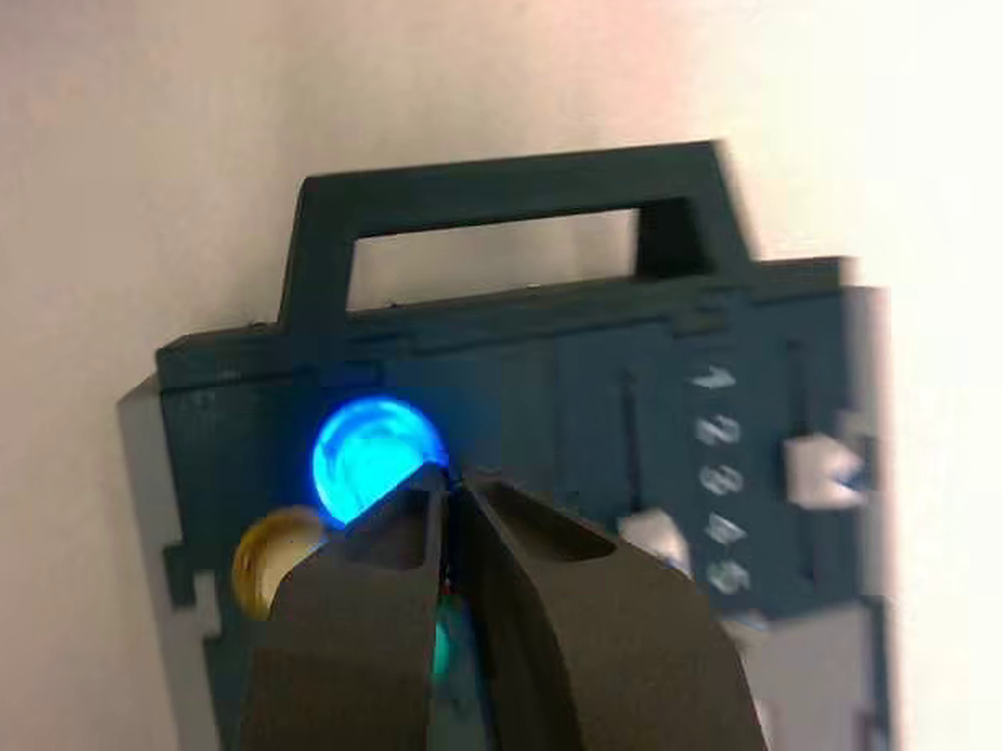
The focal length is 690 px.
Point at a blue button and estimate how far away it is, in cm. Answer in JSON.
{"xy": [374, 455], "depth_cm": 16.9}
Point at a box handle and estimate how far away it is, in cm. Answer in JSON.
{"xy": [498, 189], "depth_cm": 17.8}
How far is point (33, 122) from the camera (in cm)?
23.0
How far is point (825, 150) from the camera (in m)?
0.297
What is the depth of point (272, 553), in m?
0.167
